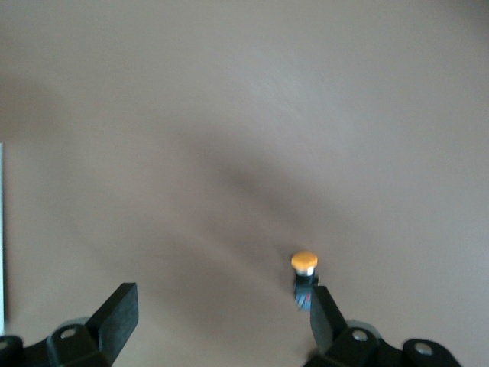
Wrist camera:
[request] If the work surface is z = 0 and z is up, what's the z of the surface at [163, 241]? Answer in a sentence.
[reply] Its height is 0.0 cm.
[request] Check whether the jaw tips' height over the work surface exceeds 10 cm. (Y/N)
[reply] Y
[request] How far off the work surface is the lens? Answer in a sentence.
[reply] The camera is at 44.0 cm.
